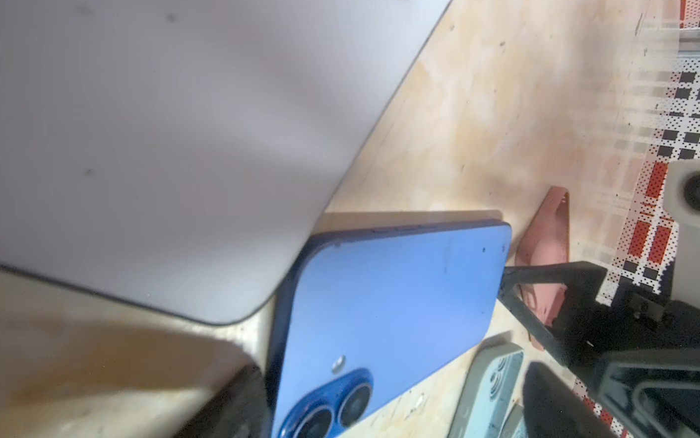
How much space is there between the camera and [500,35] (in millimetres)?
137

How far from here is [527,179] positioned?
7.91 inches

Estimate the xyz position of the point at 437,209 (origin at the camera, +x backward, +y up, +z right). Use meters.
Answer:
(-0.143, 0.004, 0.039)

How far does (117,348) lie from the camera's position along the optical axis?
79 millimetres

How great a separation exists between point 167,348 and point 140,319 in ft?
0.033

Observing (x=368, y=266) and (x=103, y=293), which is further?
(x=368, y=266)

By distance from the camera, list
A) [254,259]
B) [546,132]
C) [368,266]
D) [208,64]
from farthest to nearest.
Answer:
[546,132], [368,266], [254,259], [208,64]

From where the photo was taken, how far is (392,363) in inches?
5.45

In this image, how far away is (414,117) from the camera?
0.117 meters

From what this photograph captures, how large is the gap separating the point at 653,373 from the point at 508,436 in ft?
0.780

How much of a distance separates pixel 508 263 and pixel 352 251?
0.510 ft

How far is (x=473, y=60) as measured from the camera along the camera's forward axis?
130mm

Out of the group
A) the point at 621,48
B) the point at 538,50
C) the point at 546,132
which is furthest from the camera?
the point at 621,48

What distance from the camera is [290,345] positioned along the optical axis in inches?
3.95

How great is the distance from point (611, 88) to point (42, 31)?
1.262 feet

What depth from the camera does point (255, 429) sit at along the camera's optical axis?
10.3cm

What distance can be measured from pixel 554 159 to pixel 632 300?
0.098m

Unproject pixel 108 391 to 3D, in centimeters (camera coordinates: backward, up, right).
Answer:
(-8.0, -3.3, -5.0)

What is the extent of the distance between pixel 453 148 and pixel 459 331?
0.303ft

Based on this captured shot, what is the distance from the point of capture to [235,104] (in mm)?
71

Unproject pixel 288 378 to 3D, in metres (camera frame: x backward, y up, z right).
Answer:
(-0.103, -0.042, -0.017)

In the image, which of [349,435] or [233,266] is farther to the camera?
[349,435]

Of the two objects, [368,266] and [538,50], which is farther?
[538,50]
